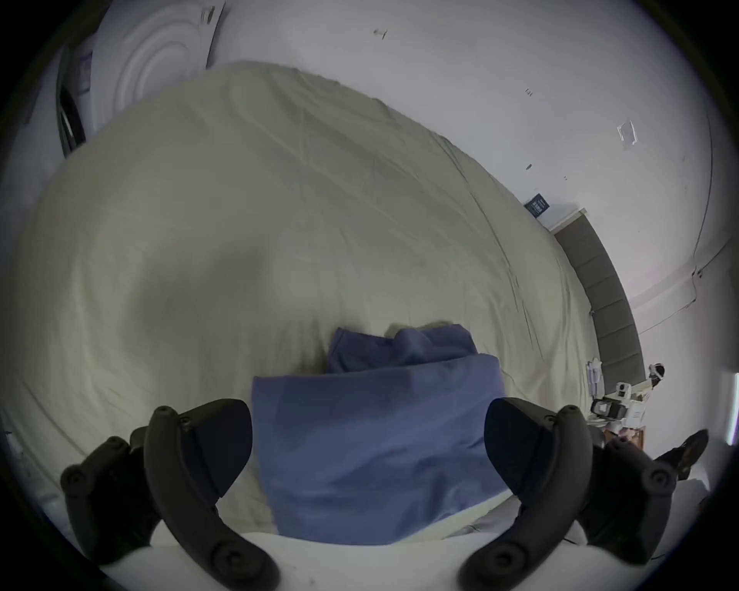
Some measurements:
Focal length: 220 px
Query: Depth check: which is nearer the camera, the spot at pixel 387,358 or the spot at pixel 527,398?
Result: The spot at pixel 387,358.
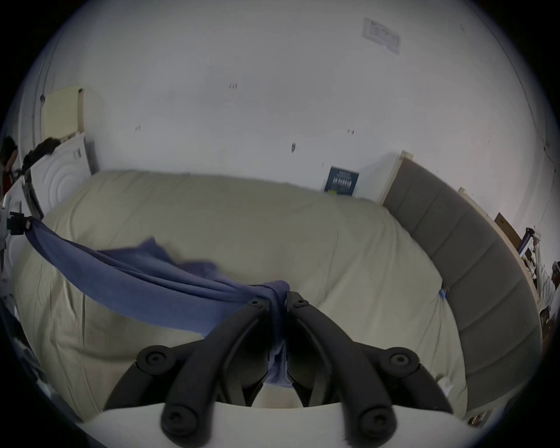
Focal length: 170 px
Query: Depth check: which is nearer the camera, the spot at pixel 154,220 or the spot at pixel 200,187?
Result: The spot at pixel 154,220.
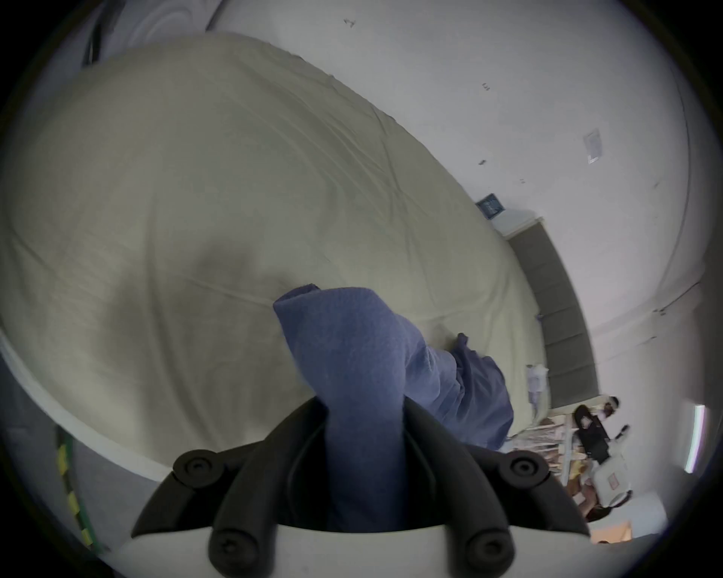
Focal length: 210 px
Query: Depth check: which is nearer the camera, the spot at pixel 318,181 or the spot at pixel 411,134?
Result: The spot at pixel 318,181.
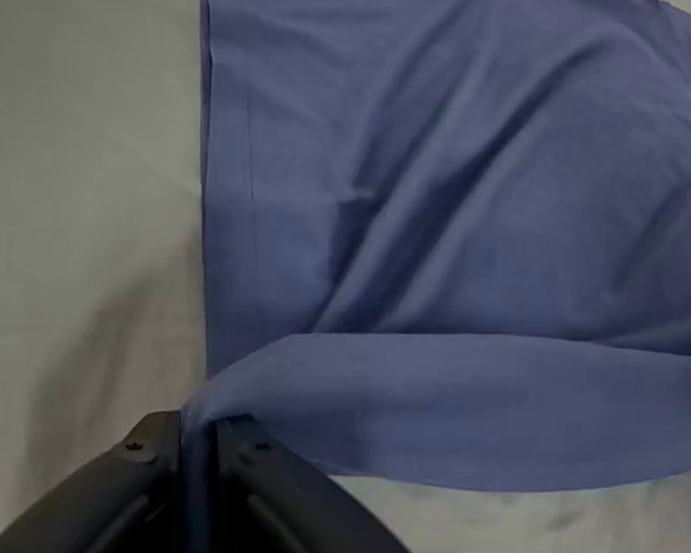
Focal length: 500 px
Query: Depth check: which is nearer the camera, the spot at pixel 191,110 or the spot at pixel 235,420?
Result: The spot at pixel 235,420.
